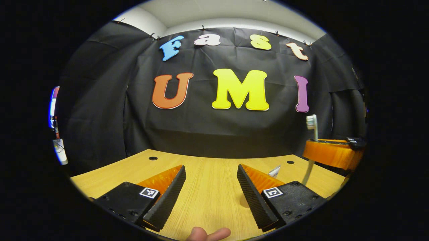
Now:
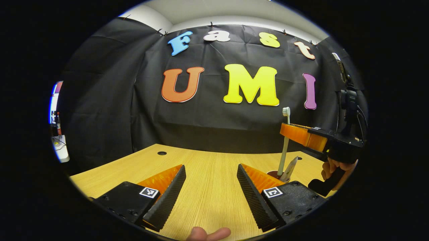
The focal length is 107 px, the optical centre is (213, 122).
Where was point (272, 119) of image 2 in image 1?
[261, 124]
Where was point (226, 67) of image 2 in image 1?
[214, 72]
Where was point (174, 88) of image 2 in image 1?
[164, 94]
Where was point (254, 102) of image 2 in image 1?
[243, 108]
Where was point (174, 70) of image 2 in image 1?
[164, 76]
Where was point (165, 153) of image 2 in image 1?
[156, 158]
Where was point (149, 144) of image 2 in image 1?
[142, 149]
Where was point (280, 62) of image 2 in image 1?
[270, 65]
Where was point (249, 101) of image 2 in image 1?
[238, 106]
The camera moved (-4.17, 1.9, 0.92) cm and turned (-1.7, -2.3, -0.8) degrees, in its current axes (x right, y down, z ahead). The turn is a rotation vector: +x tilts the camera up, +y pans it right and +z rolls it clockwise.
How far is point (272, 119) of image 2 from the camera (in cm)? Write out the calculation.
Same point in image 1: (261, 124)
Lens distortion: too large to triangulate
Depth by eye: about 58.6 cm
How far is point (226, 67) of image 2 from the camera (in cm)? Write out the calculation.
Same point in image 1: (214, 72)
Lens distortion: too large to triangulate
Depth by eye: about 60.3 cm
